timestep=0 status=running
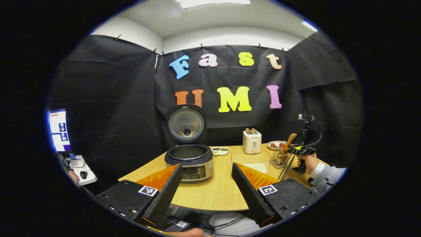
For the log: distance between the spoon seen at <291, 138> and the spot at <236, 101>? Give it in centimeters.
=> approx. 72.7 cm
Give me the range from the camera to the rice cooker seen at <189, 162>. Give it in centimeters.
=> approx. 37.1 cm
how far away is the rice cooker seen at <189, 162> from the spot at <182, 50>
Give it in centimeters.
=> approx. 140.2 cm
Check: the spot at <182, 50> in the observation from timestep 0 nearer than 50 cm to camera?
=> no
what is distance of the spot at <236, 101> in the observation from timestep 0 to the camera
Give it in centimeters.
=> approx. 102.4 cm
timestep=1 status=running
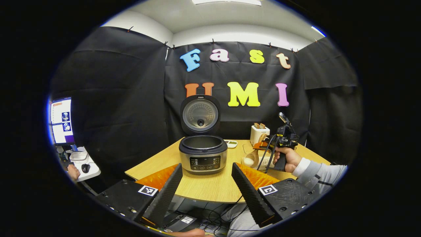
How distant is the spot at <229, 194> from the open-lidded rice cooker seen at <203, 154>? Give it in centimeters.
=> approx. 20.6 cm
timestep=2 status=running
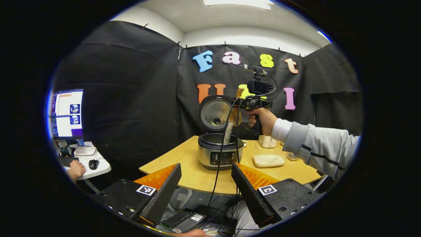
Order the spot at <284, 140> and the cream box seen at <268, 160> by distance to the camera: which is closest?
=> the spot at <284, 140>
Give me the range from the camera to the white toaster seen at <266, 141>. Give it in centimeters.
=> approx. 70.7 cm
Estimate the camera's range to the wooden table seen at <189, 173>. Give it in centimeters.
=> approx. 41.3 cm
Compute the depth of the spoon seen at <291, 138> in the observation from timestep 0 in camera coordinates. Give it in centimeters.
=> approx. 38.2 cm
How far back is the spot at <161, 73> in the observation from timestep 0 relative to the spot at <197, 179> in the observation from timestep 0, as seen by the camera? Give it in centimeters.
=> approx. 68.4 cm
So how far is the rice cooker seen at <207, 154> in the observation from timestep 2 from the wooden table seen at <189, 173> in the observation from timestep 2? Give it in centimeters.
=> approx. 13.7 cm
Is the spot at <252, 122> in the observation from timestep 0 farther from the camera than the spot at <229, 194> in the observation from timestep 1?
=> yes
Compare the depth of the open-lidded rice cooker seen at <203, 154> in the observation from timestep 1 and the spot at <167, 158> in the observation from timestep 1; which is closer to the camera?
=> the open-lidded rice cooker seen at <203, 154> in the observation from timestep 1
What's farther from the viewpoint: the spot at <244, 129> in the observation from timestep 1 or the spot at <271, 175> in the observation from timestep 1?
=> the spot at <244, 129> in the observation from timestep 1
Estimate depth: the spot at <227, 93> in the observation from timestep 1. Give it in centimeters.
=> approx. 103.4 cm
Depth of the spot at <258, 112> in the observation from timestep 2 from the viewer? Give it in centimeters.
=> approx. 31.4 cm
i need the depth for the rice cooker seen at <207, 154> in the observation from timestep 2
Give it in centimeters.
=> approx. 42.7 cm
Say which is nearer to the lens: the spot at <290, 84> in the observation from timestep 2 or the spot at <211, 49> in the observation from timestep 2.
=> the spot at <290, 84> in the observation from timestep 2
